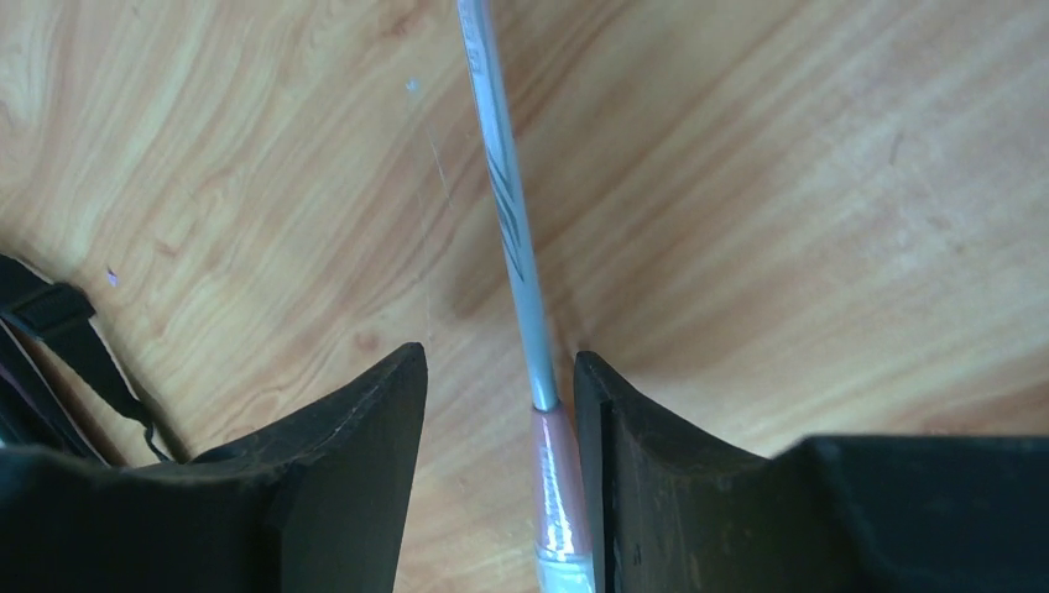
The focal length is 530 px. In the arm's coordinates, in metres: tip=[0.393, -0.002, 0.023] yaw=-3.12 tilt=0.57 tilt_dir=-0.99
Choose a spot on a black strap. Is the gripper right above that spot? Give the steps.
Black strap: pixel (45, 308)
Where the gripper would land: (507, 345)
Error right in the image ≈ -0.184 m
Error up in the image ≈ -0.006 m (measured parallel to the ground, though from here the point appears above the landing spot)
Image right, in the arm's axes = (cos(yaw), sin(yaw)) = (cos(-3.12), sin(-3.12)) = (-1.000, -0.022)
Image up, in the arm's axes = (-sin(yaw), cos(yaw)) = (0.022, -1.000)
Move = error right × image right + error up × image up = -0.184 × (-1.000, -0.022) + (-0.006) × (0.022, -1.000) = (0.184, 0.010) m
Goal = tip + move = (0.393, -0.002) + (0.184, 0.010) = (0.577, 0.008) m
Distance to move = √(0.184² + 0.010²) = 0.184 m
Lined up (within 0.02 m)? 0.184 ≥ 0.02, so no
